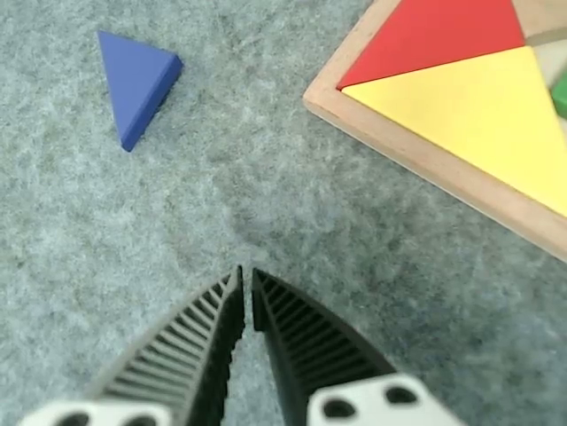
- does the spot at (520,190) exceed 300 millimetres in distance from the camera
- No.
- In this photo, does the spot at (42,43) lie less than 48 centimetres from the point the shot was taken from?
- Yes.
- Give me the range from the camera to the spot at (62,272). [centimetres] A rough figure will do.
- 19 centimetres.
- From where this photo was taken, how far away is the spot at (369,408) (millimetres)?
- 69 millimetres.
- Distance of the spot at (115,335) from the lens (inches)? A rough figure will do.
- 7 inches.
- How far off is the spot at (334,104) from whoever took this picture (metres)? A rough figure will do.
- 0.16 metres.
